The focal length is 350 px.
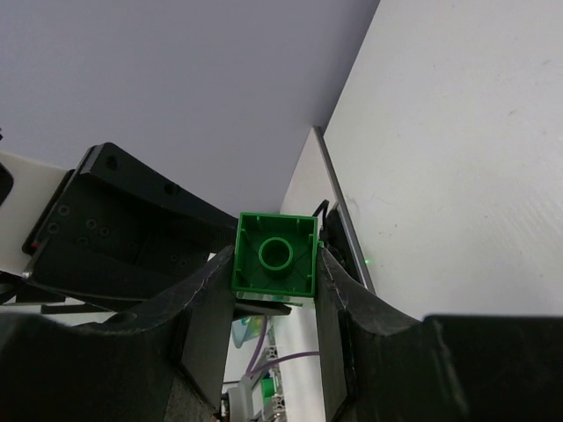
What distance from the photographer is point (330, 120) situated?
620 mm

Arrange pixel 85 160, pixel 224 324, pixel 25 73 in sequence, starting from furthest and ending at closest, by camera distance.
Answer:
pixel 25 73, pixel 85 160, pixel 224 324

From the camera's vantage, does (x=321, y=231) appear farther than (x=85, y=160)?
Yes

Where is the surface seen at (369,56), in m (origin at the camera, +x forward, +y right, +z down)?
(0.492, 0.115, -0.218)

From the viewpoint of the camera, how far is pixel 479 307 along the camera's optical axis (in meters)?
0.298

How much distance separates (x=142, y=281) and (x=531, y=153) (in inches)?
10.98

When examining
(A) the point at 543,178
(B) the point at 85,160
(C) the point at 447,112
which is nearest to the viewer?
(B) the point at 85,160

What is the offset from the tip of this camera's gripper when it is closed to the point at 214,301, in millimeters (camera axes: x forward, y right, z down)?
(-50, -16, 8)

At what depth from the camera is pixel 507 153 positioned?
27.5 cm

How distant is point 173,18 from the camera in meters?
0.494

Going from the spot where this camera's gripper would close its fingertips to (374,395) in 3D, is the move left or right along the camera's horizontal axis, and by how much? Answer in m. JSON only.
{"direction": "right", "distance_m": 0.019}

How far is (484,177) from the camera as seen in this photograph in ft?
0.972

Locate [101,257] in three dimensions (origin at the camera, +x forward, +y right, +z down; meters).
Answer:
(0.168, -0.092, 0.024)

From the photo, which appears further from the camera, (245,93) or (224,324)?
(245,93)

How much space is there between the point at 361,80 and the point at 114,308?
463 mm

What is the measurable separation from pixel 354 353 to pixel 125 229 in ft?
0.574

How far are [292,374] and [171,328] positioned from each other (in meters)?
0.795

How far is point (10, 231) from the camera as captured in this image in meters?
0.166

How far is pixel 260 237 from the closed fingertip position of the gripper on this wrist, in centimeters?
0.9

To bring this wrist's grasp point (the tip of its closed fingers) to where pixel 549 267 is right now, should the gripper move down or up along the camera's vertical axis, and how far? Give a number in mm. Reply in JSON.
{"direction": "down", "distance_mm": 23}

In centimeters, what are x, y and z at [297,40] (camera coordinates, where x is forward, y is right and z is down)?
(54.6, 1.5, -26.9)

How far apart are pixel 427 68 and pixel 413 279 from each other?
0.232 m

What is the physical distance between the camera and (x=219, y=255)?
128 millimetres

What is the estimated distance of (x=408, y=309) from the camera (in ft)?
1.292

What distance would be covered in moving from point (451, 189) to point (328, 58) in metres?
0.351

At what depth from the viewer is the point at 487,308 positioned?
290 mm

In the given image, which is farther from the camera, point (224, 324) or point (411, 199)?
point (411, 199)
